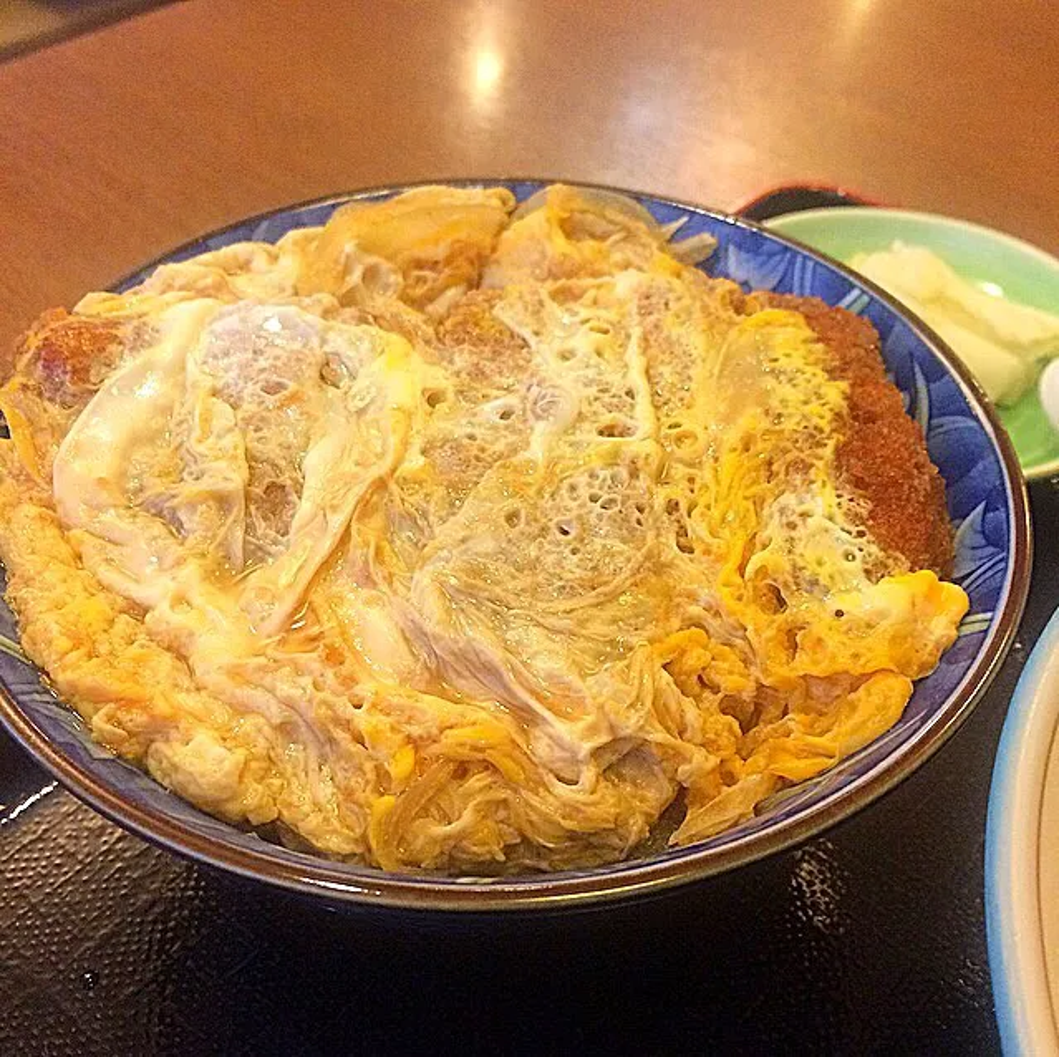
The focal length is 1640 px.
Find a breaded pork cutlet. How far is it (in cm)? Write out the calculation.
Position in the image: (879, 439)
Edges: (812, 297), (942, 575)
Size in pixels = sqrt((942 - 812)^2 + (575 - 297)^2) = 307 px
Real size ≈ 5.4 cm
Depth = focal length * real size / size in pixels = 1640 * 5.4 / 307 = 28.8 cm
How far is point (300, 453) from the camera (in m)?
0.289
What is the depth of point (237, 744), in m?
0.253
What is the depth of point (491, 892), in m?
0.230
